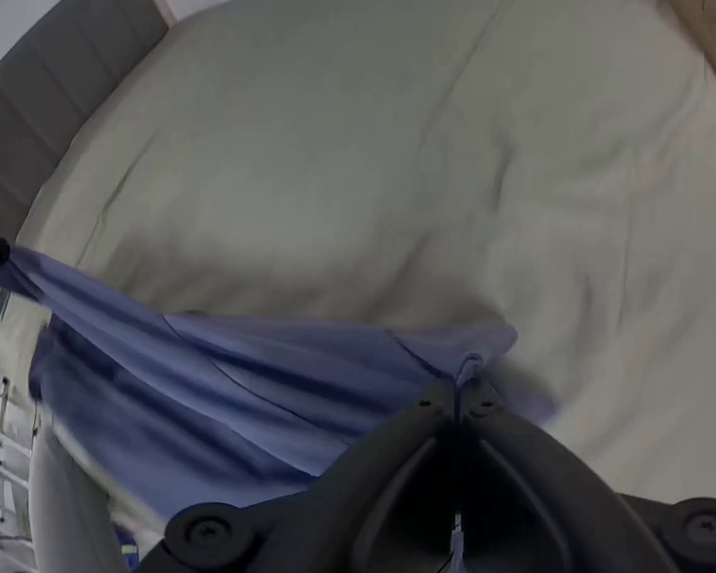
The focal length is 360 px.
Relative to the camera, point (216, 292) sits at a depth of 0.36 m.
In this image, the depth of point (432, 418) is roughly 0.09 m.
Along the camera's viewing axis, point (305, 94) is 0.45 m out.
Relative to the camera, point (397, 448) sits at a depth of 0.08 m.
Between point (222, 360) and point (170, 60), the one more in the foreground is point (222, 360).
